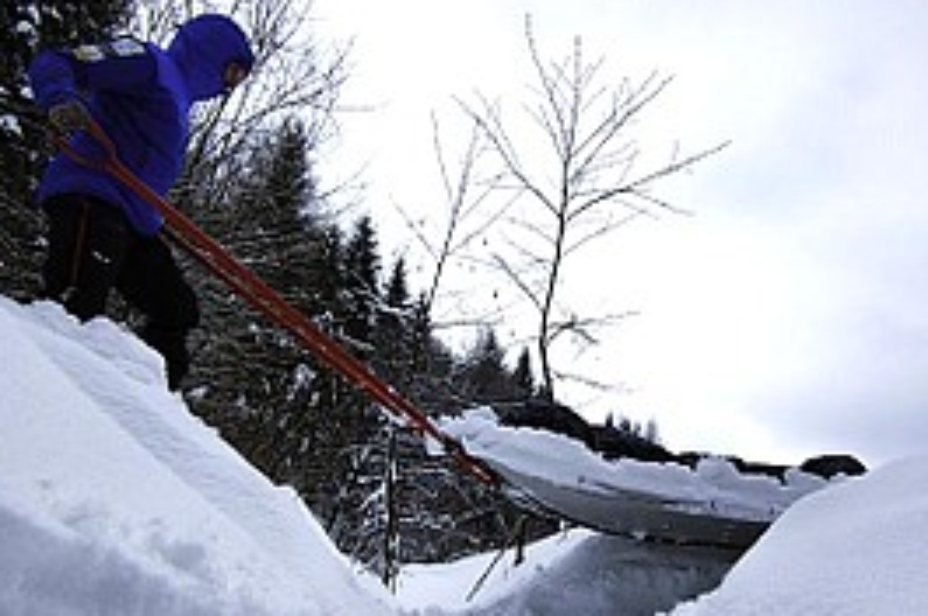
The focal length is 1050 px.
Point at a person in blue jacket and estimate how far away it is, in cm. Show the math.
Position in the image: (145, 148)
Edge pixels: (141, 43), (169, 386)
Apparent size = sqrt((169 - 141)**2 + (386 - 43)**2) = 344 px
Actual size ~ 134.8 cm
Distance from the camera = focal length * actual size / apparent size = 1050 * 134.8 / 344 = 411.5 cm
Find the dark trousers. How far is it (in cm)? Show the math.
Position in the image: (124, 271)
Edge pixels: (43, 204), (187, 341)
Apparent size = sqrt((187 - 43)**2 + (341 - 204)**2) = 199 px
Actual size ~ 74.8 cm
Distance from the camera = focal length * actual size / apparent size = 1050 * 74.8 / 199 = 394.7 cm
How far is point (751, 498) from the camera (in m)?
4.968
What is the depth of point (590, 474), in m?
4.776
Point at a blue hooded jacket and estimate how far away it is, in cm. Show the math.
Position in the image: (134, 106)
Edge pixels: (36, 197), (229, 19)
Apparent size = sqrt((229 - 36)**2 + (197 - 19)**2) = 263 px
Actual size ~ 103.8 cm
Distance from the camera = focal length * actual size / apparent size = 1050 * 103.8 / 263 = 414.4 cm
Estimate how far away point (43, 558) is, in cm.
182.6
